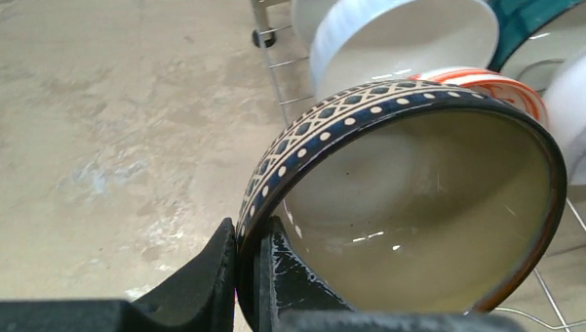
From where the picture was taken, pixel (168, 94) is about 384 mm away.
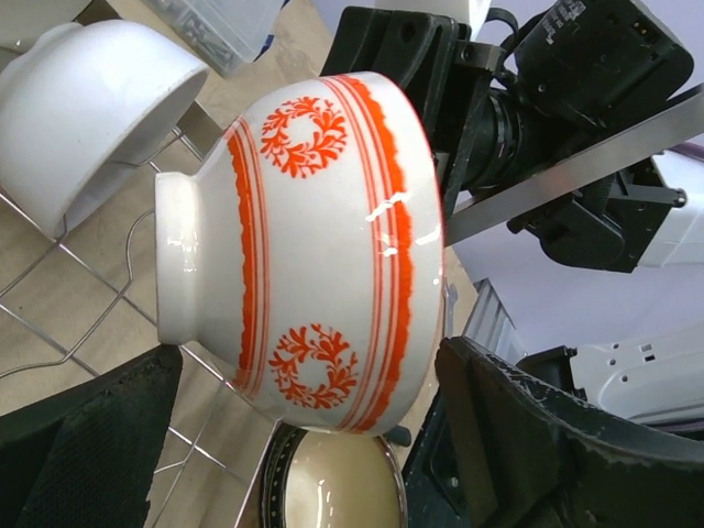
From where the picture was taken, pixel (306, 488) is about 313 mm away.
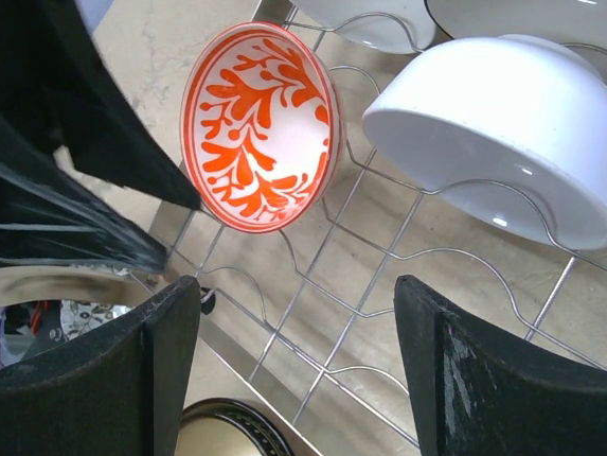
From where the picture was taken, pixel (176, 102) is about 476 mm away.
